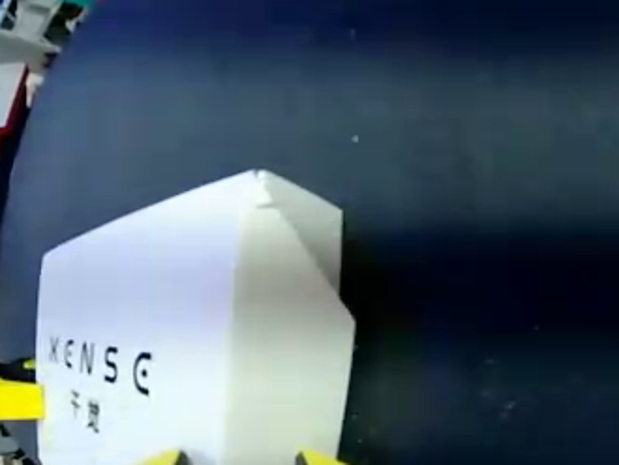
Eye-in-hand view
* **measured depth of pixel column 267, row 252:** 109 millimeters
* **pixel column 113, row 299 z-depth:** 142 millimeters
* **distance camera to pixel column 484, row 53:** 121 millimeters
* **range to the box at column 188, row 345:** 107 millimeters
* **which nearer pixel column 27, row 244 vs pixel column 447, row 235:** pixel column 447, row 235
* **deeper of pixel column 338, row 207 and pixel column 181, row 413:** pixel column 338, row 207
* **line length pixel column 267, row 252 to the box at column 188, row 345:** 36 millimeters
